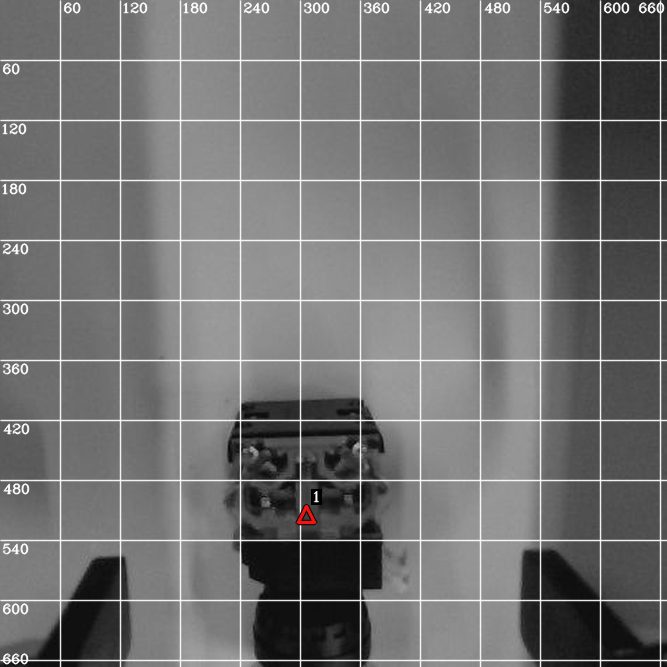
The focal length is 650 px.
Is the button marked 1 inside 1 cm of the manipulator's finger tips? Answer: nope
